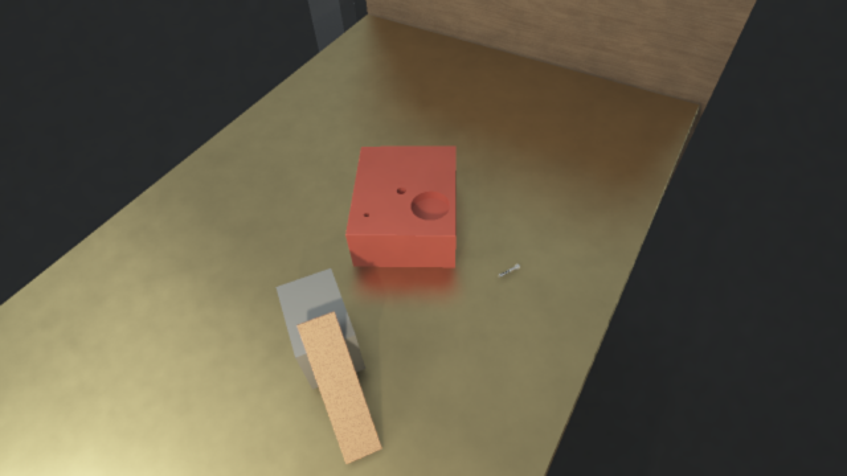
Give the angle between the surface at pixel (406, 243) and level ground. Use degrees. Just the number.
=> 90
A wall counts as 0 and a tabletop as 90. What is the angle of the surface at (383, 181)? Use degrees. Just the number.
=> 90
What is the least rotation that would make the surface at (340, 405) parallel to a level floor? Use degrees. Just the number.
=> 42
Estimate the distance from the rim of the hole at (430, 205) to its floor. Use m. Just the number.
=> 0.014
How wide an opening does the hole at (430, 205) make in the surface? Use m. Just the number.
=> 0.054
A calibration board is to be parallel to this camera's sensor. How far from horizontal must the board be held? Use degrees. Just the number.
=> 39
